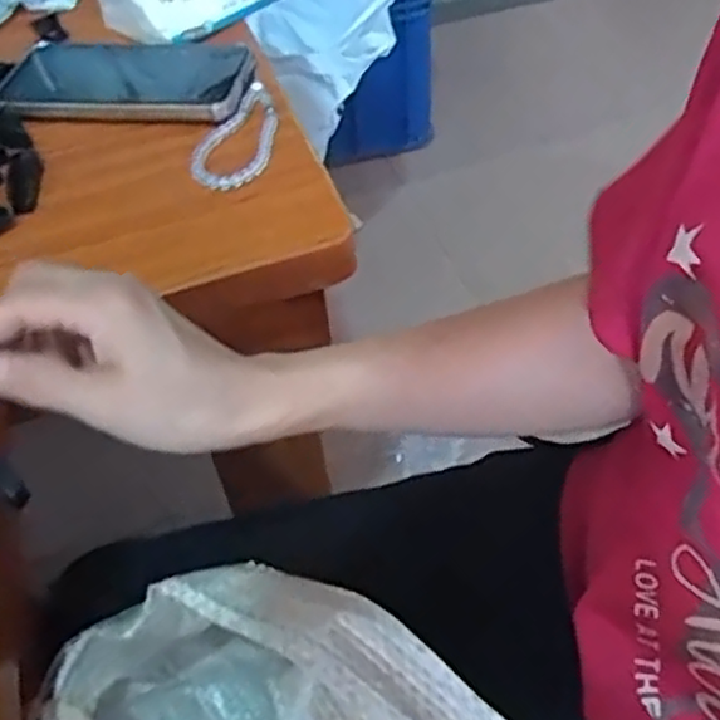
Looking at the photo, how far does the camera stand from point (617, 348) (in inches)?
13.89

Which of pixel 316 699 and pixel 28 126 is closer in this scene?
pixel 316 699

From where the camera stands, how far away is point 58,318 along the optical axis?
337 millimetres

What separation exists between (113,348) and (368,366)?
10.9cm

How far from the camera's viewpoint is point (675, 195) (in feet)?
0.864

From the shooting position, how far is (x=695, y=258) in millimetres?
250

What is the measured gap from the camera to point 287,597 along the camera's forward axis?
1.117 feet

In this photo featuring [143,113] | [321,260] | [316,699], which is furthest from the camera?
[143,113]

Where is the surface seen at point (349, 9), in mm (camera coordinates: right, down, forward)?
(-13, -457, 1041)

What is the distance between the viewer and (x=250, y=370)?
1.156ft

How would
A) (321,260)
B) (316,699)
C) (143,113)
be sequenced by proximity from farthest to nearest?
(143,113) → (321,260) → (316,699)

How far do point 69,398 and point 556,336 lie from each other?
21.2 centimetres

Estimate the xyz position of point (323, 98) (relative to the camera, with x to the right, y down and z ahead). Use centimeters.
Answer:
(-4.1, -29.4, 90.6)

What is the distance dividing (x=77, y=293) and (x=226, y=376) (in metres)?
0.069

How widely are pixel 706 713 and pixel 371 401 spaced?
0.171 meters

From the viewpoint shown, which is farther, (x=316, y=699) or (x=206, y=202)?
(x=206, y=202)

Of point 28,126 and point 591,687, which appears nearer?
point 591,687

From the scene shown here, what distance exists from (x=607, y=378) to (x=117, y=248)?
0.271 metres

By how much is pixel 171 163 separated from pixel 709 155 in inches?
13.86

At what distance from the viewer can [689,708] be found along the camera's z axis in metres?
0.303

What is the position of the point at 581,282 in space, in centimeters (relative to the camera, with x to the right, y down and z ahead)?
(10.6, -3.8, 39.3)

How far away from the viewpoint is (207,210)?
1.563ft

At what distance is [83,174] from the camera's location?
515 millimetres
